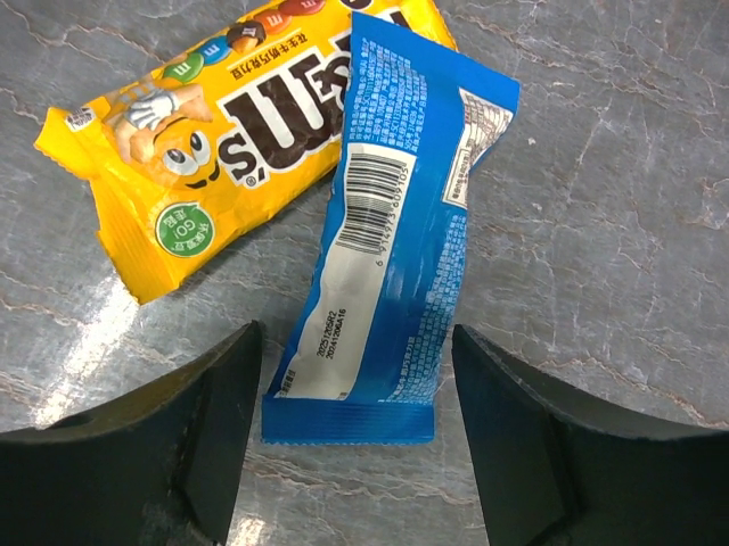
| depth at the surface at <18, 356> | 0.14 meters |
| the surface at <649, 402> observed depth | 0.19 meters |
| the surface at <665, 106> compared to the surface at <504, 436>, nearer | the surface at <504, 436> |
